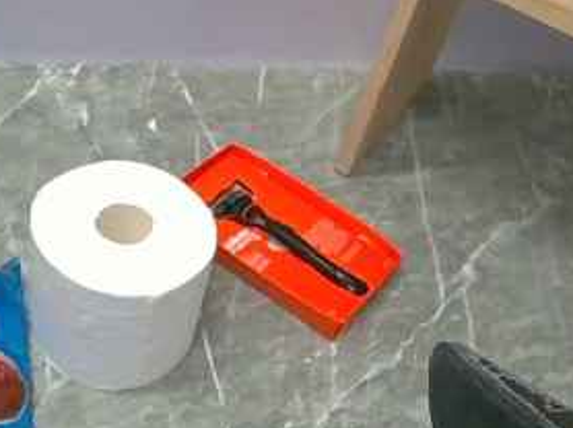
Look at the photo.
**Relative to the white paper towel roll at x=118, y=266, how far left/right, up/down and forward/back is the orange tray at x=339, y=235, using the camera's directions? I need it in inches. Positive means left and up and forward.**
[-5.9, 0.9, 6.9]

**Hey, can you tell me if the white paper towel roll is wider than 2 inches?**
yes

